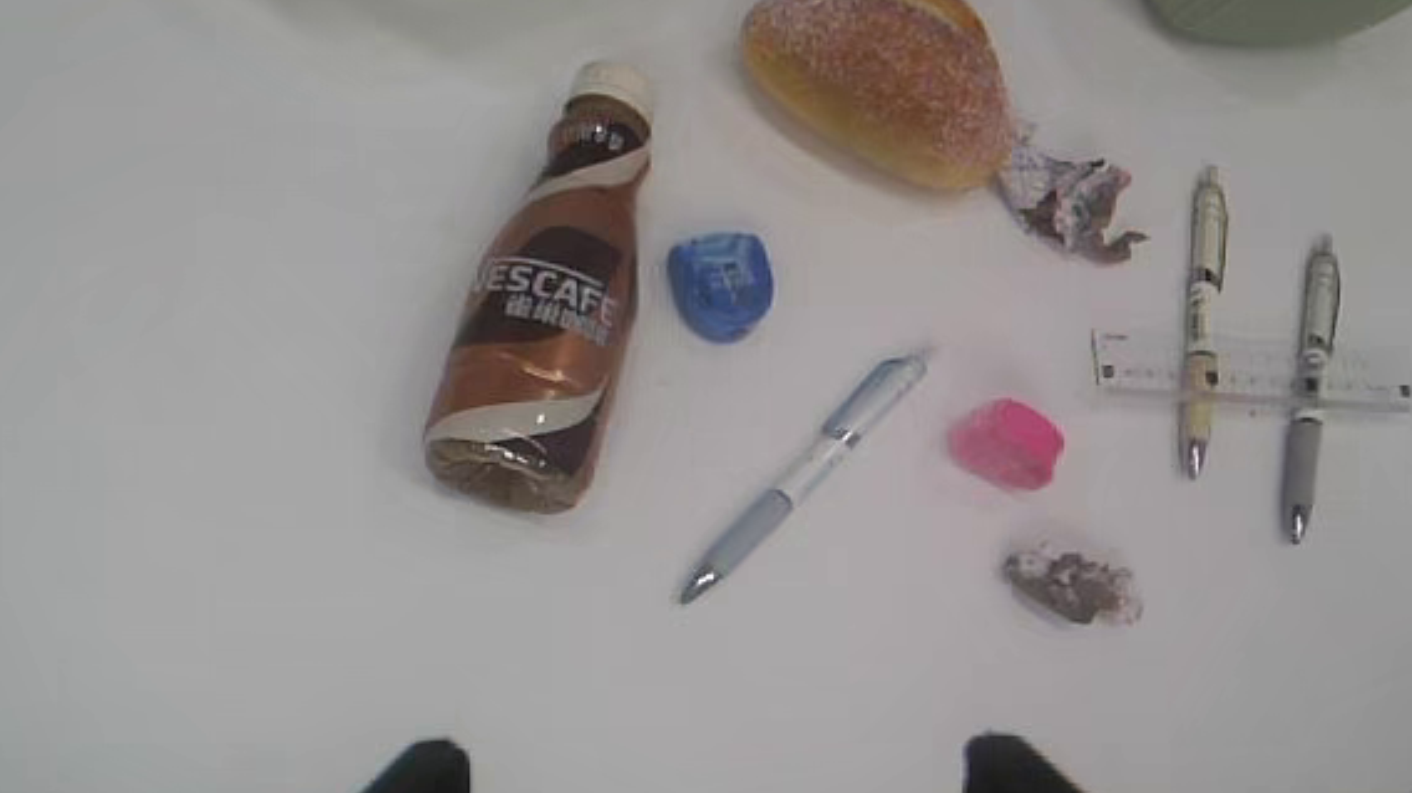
What is the longest dimension of the bottle? Tell me briefly.
Approximately 165 mm.
Hey, how wide's the bottle? Tell me briefly.
Approximately 54 mm.
